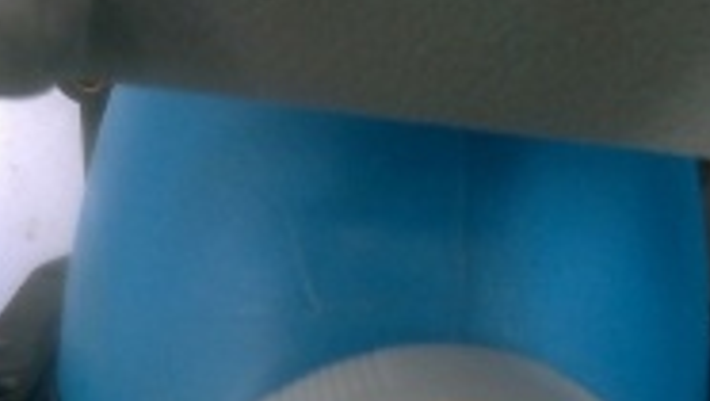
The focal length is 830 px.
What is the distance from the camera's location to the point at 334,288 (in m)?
0.070

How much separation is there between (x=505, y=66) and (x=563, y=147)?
0.086ft

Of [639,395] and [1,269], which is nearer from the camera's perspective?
[639,395]

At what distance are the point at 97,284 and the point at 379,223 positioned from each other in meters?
0.028

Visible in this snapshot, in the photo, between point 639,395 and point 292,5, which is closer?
point 292,5

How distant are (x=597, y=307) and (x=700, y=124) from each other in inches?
1.06

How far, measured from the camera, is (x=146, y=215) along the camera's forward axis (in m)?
0.076

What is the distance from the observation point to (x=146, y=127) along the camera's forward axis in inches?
3.09

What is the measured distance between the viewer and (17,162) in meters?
0.353

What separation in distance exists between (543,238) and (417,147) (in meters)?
0.014

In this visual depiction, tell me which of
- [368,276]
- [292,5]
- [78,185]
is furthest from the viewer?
[78,185]

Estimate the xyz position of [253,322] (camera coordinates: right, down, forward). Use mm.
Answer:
(-9, 10, 70)

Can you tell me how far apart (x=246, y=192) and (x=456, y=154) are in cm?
1.8

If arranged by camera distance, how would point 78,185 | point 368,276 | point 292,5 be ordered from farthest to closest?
point 78,185 → point 368,276 → point 292,5

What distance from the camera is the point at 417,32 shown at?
4.9 centimetres

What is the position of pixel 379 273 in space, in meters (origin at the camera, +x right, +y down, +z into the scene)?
(0.002, 0.006, 0.070)

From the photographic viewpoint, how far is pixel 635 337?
7.8 cm

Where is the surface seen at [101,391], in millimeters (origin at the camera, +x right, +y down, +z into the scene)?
(-24, 18, 74)

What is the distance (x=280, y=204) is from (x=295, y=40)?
0.081 feet

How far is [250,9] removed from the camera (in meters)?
0.048

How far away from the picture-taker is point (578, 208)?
0.076 meters

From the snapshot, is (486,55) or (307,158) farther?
(307,158)

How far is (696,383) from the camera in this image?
8.5cm
